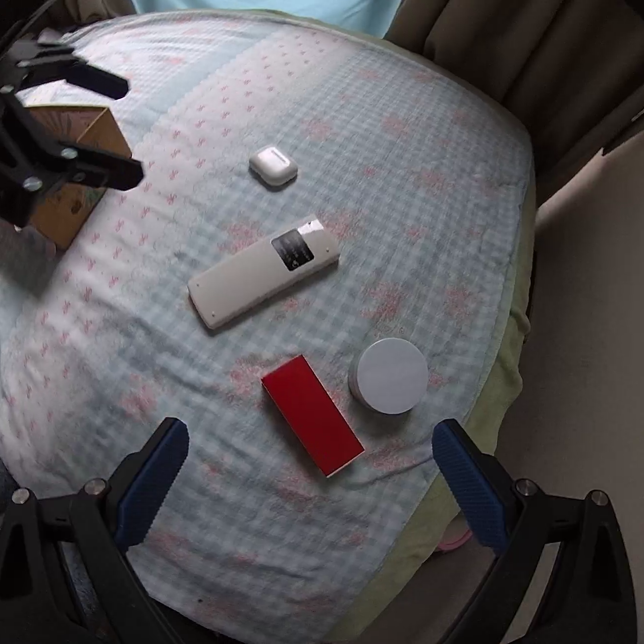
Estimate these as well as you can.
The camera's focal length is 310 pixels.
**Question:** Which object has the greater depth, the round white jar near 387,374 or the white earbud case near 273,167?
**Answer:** Farther: the white earbud case

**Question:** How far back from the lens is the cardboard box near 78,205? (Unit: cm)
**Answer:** The camera is 27.3 cm from the cardboard box near 78,205.

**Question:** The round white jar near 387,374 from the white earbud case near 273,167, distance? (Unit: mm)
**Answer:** They're about 258 mm apart.

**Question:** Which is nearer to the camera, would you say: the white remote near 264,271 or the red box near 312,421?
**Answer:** The red box is the nearer one.

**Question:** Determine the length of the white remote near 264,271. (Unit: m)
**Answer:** It's 0.155 m long.

